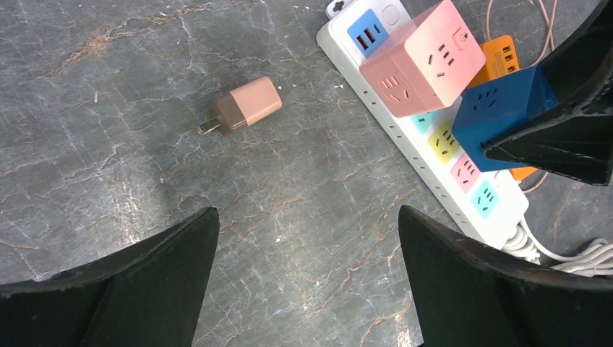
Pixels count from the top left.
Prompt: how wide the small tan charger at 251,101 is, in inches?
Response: 1.0 in

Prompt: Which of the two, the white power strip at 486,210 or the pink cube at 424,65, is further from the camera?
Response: the white power strip

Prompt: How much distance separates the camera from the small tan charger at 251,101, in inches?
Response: 8.7 in

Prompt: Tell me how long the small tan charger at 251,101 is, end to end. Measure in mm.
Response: 62 mm

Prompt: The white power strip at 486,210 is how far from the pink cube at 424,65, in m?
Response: 0.194 m

